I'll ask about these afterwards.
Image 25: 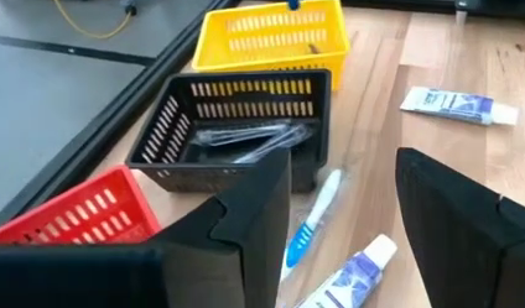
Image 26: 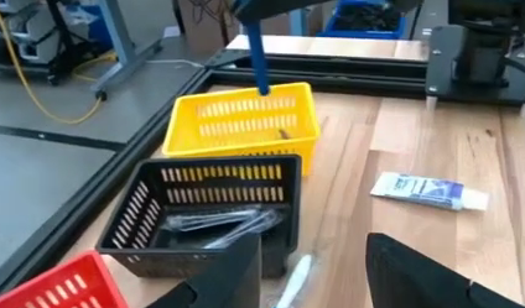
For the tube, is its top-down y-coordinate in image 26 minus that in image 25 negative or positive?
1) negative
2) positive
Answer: 2
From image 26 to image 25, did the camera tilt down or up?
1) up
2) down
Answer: 2
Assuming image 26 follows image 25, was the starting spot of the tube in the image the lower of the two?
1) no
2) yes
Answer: 1
